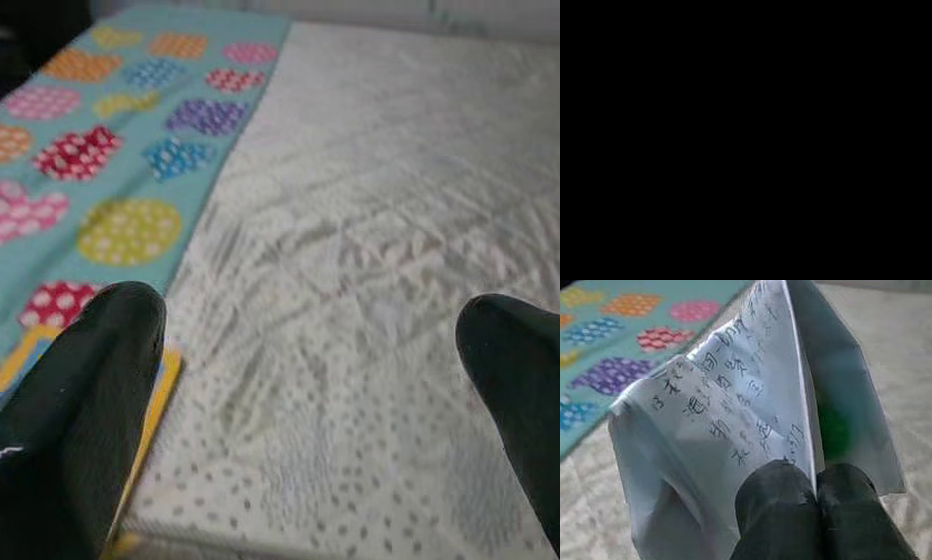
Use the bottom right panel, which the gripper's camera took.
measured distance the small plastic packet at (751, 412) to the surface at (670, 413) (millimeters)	25
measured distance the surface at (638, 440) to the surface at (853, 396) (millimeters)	64
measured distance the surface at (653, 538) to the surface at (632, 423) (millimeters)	33
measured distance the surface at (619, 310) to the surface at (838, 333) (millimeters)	1117
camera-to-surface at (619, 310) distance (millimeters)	1172
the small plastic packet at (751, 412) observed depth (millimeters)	138
